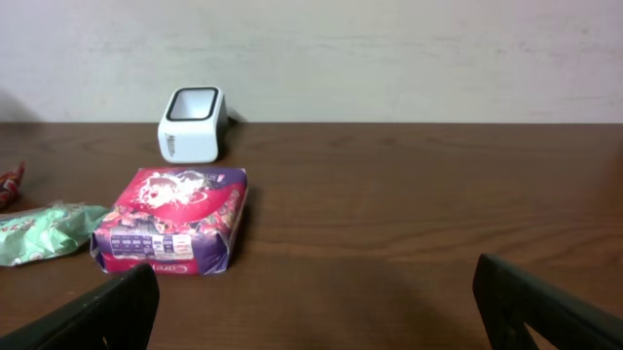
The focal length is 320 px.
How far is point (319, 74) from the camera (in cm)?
55.5
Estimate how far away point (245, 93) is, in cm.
58.5
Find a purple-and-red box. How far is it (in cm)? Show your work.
Position in the image: (167, 227)
Edges: (104, 217), (237, 222)
Apparent size = √((237 - 104)² + (222 - 217)²) = 133 px
Real size ≈ 12.2 cm
Depth = focal length × real size / apparent size = 320 × 12.2 / 133 = 29.4 cm
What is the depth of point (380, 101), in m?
0.57
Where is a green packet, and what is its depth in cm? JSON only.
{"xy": [44, 232], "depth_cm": 30.5}
